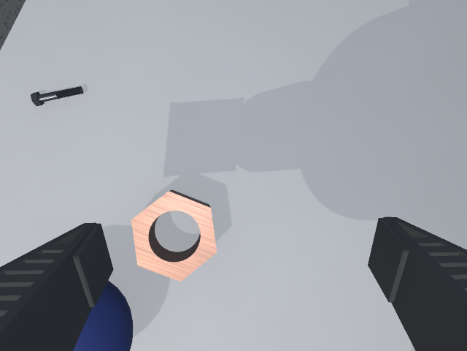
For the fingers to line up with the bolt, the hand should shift 94 millimeters to the left.
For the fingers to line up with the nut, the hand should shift 37 millimeters to the left.
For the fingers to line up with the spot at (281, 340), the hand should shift 26 millimeters to the right.
